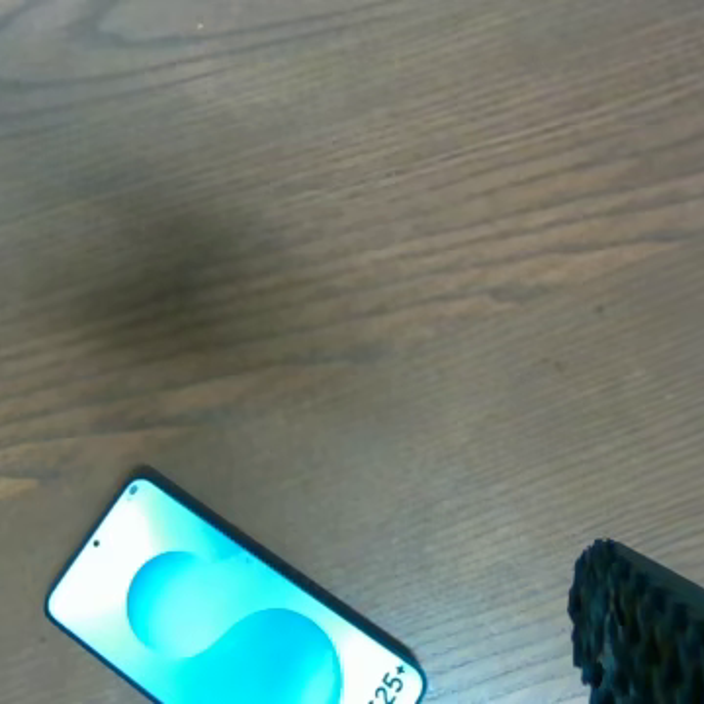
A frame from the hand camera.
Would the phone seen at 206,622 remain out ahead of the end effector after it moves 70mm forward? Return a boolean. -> True
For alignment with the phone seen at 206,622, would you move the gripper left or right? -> left
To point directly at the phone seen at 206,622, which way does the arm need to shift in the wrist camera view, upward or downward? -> down
